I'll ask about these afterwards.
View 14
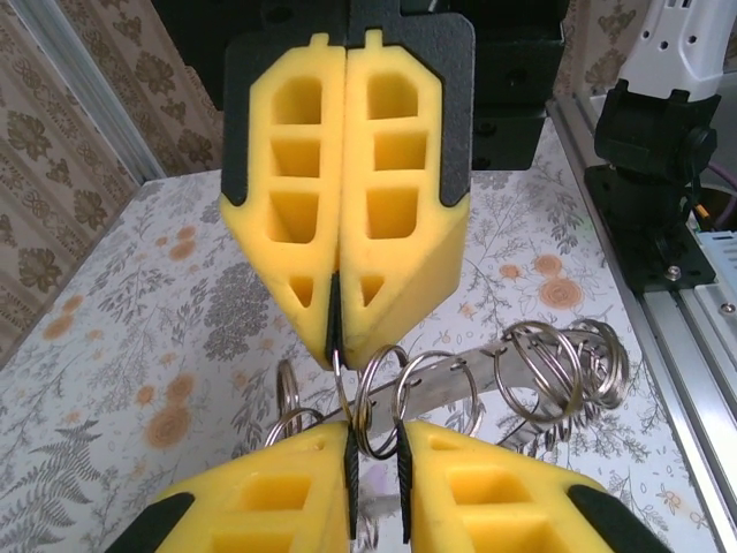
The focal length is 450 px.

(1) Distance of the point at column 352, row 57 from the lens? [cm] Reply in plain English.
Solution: In camera coordinates, the point at column 352, row 57 has a depth of 9.1 cm.
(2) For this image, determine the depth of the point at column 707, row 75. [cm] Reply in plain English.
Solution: The camera is separated from the point at column 707, row 75 by 34.2 cm.
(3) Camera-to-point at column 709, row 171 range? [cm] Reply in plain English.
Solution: From the viewpoint of this photo, the point at column 709, row 171 is 50.3 cm away.
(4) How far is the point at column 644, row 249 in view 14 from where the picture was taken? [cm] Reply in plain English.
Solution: Judging by eye, the point at column 644, row 249 in view 14 is 43.7 cm from the camera.
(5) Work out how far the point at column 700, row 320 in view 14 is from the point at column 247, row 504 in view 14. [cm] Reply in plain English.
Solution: The point at column 700, row 320 in view 14 and the point at column 247, row 504 in view 14 are 43.5 cm apart.
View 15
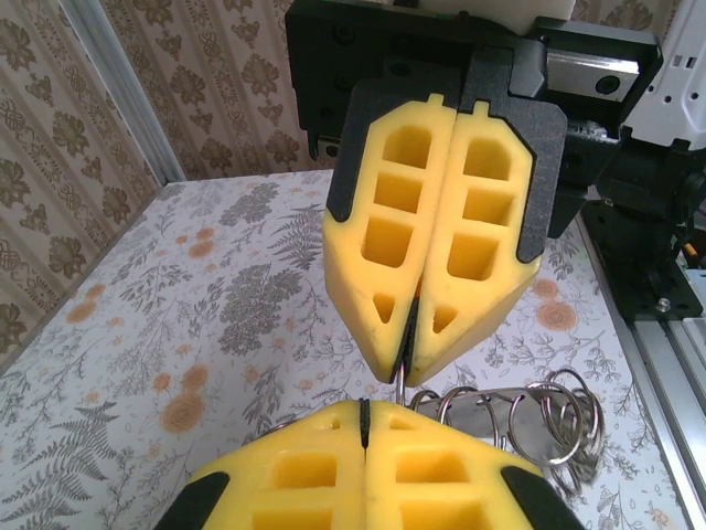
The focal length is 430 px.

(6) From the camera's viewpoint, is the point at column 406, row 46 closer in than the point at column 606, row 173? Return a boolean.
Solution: True
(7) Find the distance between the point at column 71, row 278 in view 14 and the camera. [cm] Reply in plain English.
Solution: The estimated depth of the point at column 71, row 278 in view 14 from the camera is 66.8 cm.
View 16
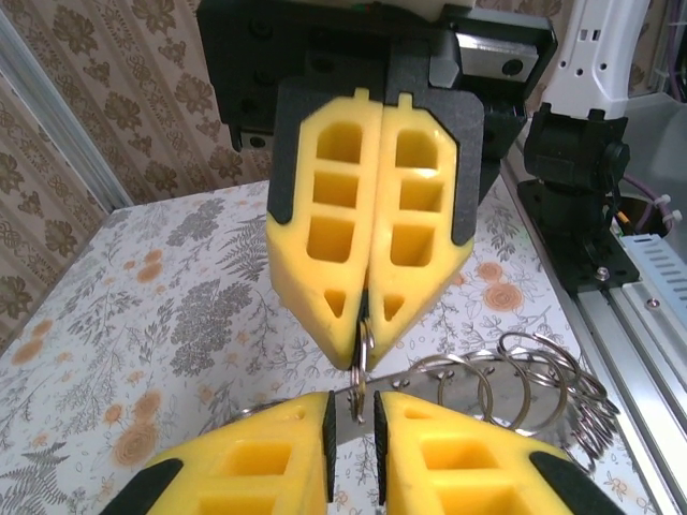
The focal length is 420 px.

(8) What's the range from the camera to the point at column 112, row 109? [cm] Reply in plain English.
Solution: The camera sees the point at column 112, row 109 at a depth of 74.2 cm.
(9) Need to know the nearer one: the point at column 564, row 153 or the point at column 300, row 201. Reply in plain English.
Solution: Checking the point at column 564, row 153 against the point at column 300, row 201, the one with less depth is the point at column 300, row 201.
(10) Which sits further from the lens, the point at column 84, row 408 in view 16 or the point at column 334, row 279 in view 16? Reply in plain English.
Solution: Ranking the point at column 334, row 279 in view 16 and the point at column 84, row 408 in view 16 by depth, the farther comes out as the point at column 84, row 408 in view 16.
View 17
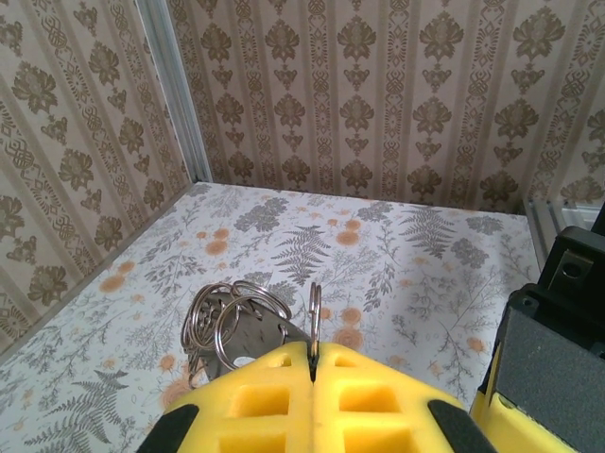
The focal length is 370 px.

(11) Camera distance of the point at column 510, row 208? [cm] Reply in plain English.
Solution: Along the camera's viewing axis, the point at column 510, row 208 is 73.2 cm out.
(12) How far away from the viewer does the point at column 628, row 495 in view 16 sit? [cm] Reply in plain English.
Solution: The point at column 628, row 495 in view 16 sits 28.8 cm from the camera.
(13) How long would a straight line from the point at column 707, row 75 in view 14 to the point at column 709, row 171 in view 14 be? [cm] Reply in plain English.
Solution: The 3D distance between the point at column 707, row 75 in view 14 and the point at column 709, row 171 in view 14 comes to 20.6 cm.
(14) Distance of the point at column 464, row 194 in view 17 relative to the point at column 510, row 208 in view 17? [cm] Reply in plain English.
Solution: The direct distance between the point at column 510, row 208 in view 17 and the point at column 464, row 194 in view 17 works out to 9.3 cm.
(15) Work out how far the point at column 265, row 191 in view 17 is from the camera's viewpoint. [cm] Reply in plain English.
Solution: From where the picture was taken, the point at column 265, row 191 in view 17 is about 82.0 cm away.
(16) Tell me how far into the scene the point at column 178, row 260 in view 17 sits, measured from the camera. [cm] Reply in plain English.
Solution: The point at column 178, row 260 in view 17 has a depth from the camera of 65.2 cm.
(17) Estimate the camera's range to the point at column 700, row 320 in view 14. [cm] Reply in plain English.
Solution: The distance between the lens and the point at column 700, row 320 in view 14 is 38.2 cm.
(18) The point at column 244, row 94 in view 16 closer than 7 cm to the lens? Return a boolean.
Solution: False
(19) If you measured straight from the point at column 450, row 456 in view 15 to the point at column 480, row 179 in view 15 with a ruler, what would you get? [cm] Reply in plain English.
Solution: Taking depth into account, the point at column 450, row 456 in view 15 and the point at column 480, row 179 in view 15 are 6.1 cm apart.
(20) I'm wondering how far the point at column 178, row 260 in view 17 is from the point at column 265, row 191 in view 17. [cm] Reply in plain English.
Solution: In the real scene, the point at column 265, row 191 in view 17 and the point at column 178, row 260 in view 17 are separated by 25.8 cm, point to point.
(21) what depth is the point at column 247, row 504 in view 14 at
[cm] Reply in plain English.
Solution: From the lens, the point at column 247, row 504 in view 14 is about 6.9 cm away.
